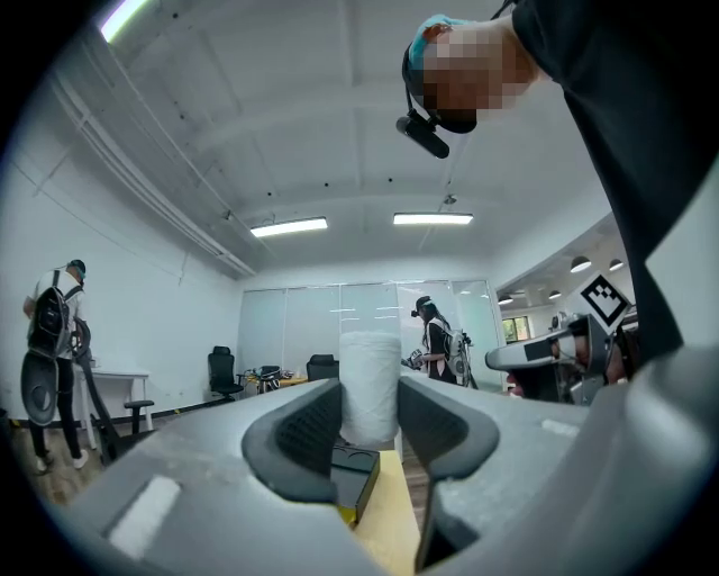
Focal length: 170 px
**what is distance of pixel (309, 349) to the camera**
around 277.7 cm

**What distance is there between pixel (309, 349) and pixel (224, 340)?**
around 170.2 cm

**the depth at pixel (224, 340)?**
around 260.2 cm

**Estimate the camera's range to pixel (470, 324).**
around 280.9 cm

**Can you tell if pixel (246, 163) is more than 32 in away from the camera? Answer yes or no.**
yes

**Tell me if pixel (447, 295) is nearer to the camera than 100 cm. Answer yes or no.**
no

